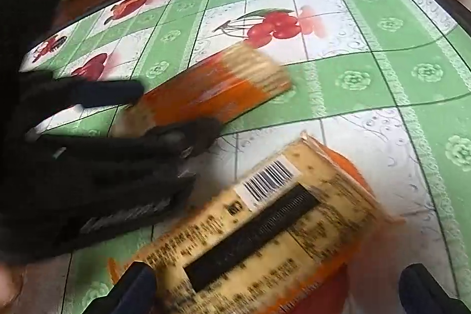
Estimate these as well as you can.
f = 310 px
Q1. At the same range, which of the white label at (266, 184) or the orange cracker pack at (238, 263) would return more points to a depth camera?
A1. the orange cracker pack

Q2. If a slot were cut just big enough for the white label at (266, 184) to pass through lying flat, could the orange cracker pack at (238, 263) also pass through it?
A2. no

